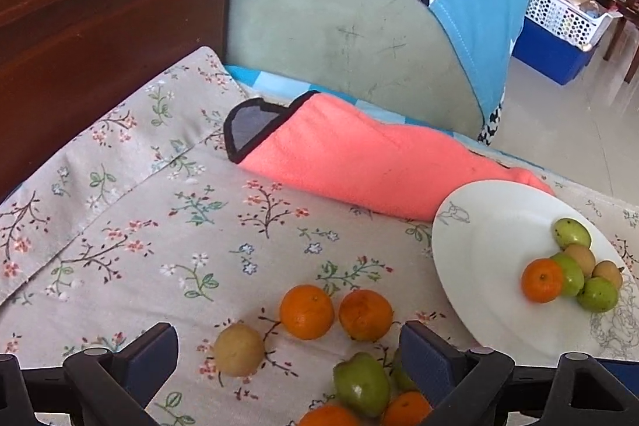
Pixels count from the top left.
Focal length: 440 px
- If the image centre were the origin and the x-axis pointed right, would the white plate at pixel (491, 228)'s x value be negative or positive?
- Positive
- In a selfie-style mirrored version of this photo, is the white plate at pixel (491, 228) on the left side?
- Yes
